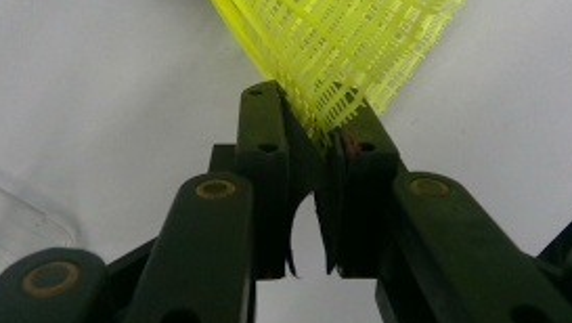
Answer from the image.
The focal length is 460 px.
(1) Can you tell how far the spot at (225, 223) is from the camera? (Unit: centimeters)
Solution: 6.8
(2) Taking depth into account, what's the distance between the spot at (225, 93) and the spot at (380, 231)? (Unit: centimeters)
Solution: 6.9
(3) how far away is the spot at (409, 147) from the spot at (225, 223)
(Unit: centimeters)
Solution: 9.3
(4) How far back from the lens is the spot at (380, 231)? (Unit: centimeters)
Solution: 8.7
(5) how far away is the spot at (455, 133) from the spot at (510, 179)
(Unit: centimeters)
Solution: 2.6
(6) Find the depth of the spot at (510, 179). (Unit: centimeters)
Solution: 15.3
